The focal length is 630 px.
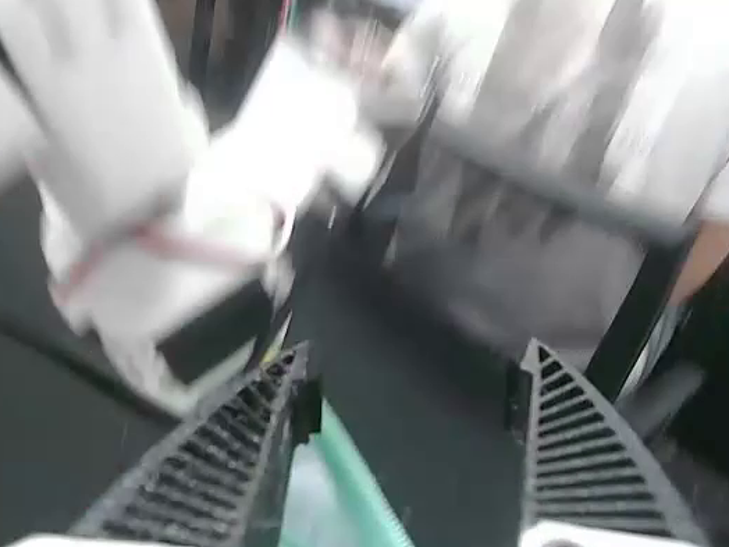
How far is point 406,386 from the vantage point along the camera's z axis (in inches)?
19.98

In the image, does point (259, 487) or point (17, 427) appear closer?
point (259, 487)

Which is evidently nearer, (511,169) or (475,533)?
(475,533)

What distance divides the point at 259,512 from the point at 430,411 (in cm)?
41.1

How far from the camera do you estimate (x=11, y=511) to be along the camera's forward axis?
34.6 centimetres

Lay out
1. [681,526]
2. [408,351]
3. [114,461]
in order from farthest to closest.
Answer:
[408,351], [114,461], [681,526]

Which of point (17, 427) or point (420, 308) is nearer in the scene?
point (17, 427)

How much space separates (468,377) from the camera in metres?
0.534

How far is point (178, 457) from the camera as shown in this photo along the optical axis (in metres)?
0.094

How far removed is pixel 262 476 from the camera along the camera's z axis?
94mm

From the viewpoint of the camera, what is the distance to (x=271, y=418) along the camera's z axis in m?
0.105

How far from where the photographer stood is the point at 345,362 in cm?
51.1

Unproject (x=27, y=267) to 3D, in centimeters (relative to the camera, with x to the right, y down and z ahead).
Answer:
(-26.4, -0.5, 50.0)

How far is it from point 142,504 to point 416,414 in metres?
0.413

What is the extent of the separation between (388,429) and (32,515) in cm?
23.0

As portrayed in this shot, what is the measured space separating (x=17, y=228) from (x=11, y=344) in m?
0.139

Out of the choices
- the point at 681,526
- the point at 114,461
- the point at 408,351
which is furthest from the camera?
the point at 408,351

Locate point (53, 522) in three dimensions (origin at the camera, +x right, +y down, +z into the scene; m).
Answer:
(-0.167, 0.134, 0.348)

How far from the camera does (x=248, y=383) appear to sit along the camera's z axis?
112mm

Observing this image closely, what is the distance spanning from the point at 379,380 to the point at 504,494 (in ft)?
0.410

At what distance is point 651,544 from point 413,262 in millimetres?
597

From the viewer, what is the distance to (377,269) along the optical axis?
0.632m

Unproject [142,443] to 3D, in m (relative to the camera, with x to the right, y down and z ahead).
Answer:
(-0.138, 0.105, 0.400)
